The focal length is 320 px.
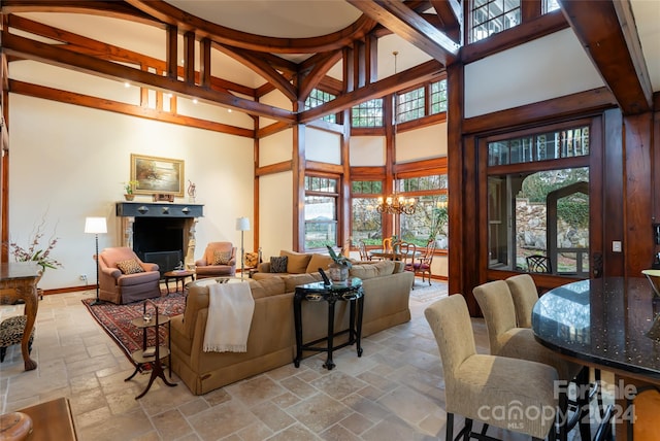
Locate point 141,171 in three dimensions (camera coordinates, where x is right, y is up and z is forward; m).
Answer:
(-4.23, 1.10, 7.28)

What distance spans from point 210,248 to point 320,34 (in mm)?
5047

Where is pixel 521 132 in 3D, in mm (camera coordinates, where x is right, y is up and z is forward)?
(2460, 1134, 4168)

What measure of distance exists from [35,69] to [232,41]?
3.77 metres

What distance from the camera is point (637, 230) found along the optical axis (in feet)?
10.9

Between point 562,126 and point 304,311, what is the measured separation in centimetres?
370

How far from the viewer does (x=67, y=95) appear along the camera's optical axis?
6402mm

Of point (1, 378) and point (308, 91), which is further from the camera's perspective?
point (308, 91)

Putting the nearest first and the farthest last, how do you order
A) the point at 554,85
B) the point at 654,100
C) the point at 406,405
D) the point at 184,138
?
the point at 406,405
the point at 654,100
the point at 554,85
the point at 184,138

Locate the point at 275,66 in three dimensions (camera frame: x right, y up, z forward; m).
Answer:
(-1.25, 3.56, 7.48)

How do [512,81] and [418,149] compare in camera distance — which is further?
[418,149]

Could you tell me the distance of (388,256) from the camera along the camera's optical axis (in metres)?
7.15

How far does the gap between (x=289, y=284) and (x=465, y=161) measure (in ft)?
10.2

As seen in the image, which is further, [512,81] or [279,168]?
[279,168]

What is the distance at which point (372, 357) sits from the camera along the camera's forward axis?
3.41 metres

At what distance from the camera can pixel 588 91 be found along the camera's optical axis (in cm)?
356

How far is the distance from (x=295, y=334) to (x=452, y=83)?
406cm

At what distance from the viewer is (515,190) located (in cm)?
433

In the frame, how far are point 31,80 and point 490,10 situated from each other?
26.3ft

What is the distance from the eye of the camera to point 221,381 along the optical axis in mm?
2764

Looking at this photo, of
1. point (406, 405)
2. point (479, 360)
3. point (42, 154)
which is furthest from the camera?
point (42, 154)

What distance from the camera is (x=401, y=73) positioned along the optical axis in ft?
17.9

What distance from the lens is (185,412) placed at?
7.90 feet
